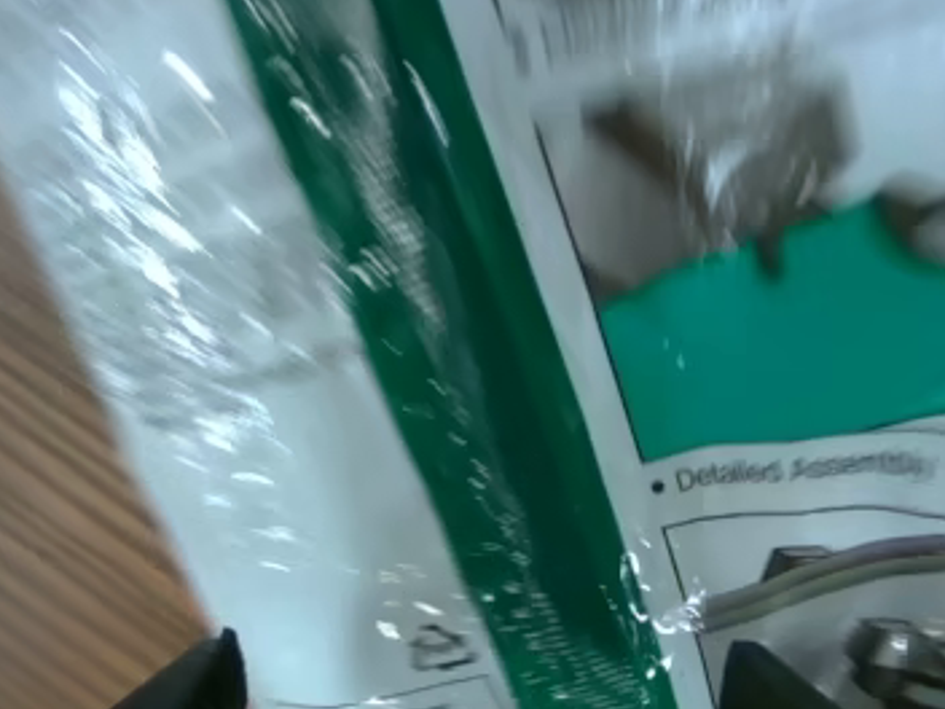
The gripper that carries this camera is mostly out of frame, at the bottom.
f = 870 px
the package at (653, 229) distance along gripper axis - 2.5 centimeters.
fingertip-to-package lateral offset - Right: 2.0 centimeters.
